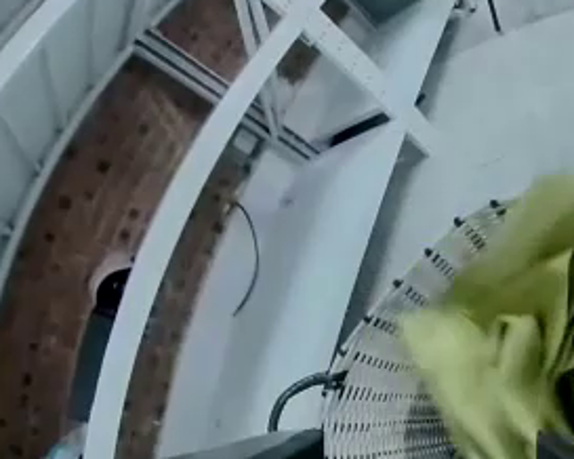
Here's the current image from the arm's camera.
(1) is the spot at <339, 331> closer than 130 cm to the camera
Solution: yes
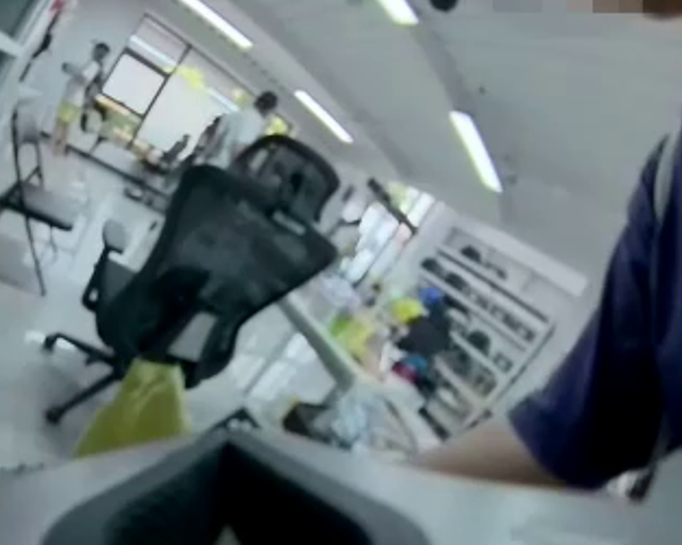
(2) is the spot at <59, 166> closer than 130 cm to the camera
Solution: no
